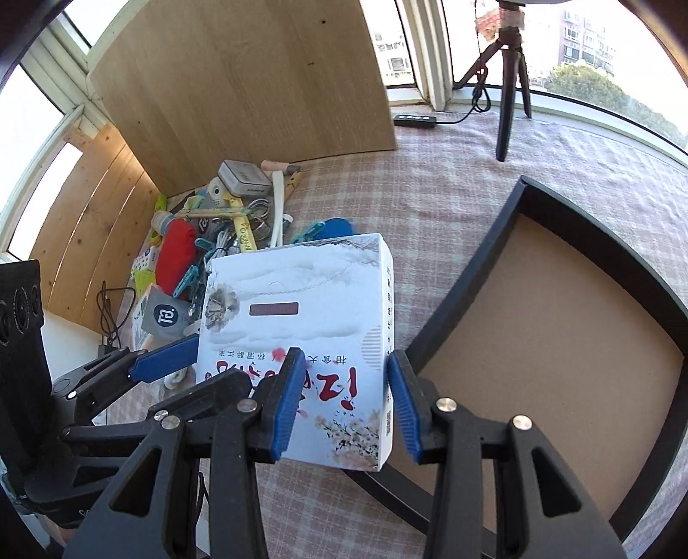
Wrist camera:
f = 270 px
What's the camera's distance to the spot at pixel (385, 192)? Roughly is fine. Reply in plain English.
Maybe 288 mm.

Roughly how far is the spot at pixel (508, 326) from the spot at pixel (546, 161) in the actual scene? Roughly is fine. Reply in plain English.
That's roughly 233 mm.

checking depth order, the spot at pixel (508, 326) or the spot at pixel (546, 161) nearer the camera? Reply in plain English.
The spot at pixel (508, 326) is closer to the camera.

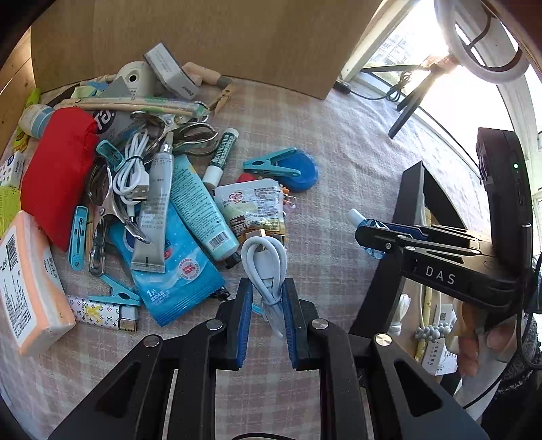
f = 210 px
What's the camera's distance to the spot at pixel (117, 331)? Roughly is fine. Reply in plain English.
Maybe 130 mm.

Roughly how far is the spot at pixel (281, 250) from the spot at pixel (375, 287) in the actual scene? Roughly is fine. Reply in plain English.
That's roughly 146 mm.

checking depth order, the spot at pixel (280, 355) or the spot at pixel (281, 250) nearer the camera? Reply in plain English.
The spot at pixel (281, 250) is closer to the camera.

